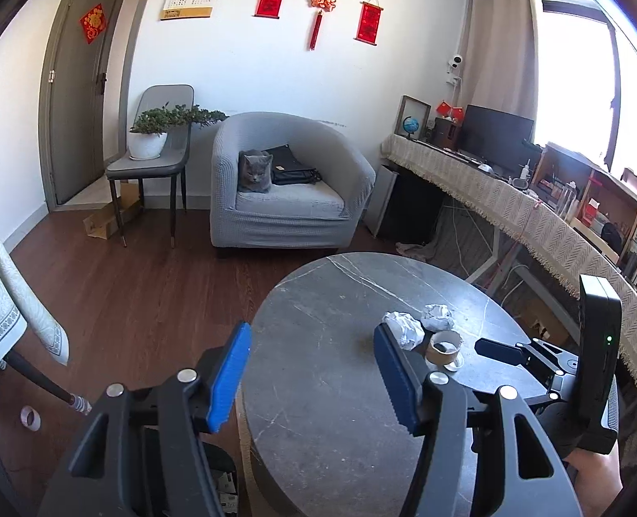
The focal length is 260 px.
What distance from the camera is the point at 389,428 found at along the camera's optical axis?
0.664 feet

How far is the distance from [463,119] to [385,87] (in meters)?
0.61

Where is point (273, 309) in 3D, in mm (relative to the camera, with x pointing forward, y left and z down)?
(306, 55, 63)

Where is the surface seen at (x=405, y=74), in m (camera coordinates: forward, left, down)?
(1.343, -0.603, -1.250)

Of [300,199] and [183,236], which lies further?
[183,236]

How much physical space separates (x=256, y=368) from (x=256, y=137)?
4.284ft

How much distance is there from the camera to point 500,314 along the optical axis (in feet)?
1.30

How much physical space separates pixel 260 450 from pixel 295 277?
0.24 metres

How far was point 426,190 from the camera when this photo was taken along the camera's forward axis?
1578 millimetres

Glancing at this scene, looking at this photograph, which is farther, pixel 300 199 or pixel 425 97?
pixel 425 97

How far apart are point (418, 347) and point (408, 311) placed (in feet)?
0.23

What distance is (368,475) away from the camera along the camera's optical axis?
0.521 feet

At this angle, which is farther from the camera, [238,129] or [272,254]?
[272,254]

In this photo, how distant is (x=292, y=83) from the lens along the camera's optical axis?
49.86 inches

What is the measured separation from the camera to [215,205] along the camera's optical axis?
0.97 m

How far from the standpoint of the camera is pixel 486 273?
1.15 m

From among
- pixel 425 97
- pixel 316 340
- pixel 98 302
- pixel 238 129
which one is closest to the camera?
pixel 316 340

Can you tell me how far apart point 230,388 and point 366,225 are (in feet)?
5.98

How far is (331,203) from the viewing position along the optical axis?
112.1 cm

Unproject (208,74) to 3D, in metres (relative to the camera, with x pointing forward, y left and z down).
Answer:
(1.099, 0.622, -1.070)

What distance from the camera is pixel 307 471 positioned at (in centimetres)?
15.6

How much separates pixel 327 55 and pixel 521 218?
4.480 feet

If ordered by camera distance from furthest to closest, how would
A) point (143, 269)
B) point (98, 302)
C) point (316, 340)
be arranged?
point (143, 269) > point (98, 302) > point (316, 340)
